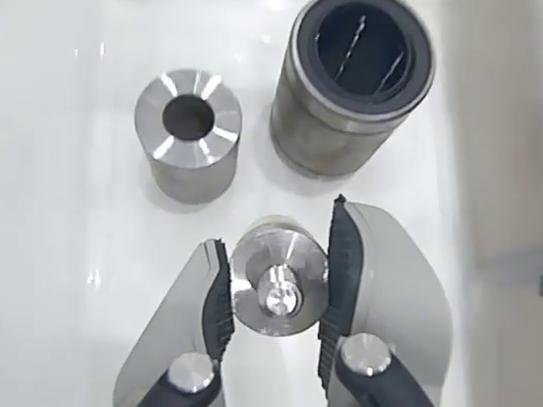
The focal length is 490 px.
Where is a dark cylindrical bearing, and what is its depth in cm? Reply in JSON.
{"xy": [357, 69], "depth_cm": 19.2}
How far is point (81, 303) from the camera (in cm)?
20.6
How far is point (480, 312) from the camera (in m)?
0.220
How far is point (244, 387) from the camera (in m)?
0.210
